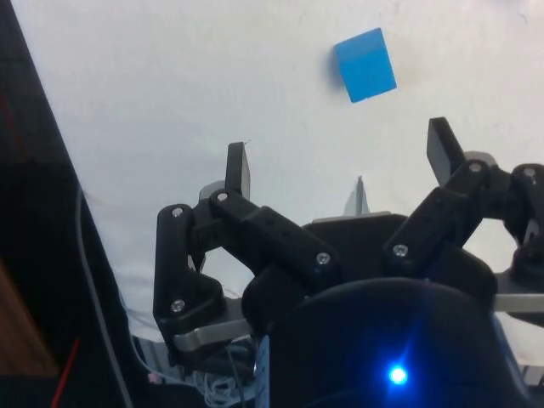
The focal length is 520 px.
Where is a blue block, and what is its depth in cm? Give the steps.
Location: (361, 55)
Edges: (355, 36), (375, 94)
Size in the image = sqrt((375 - 355)^2 + (94 - 36)^2) = 61 px
Actual size: about 6.7 cm
Depth = focal length * actual size / size in the image = 520 * 6.7 / 61 = 57.1 cm
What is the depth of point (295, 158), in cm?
66.9
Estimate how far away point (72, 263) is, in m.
1.247
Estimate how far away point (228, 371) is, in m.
0.925
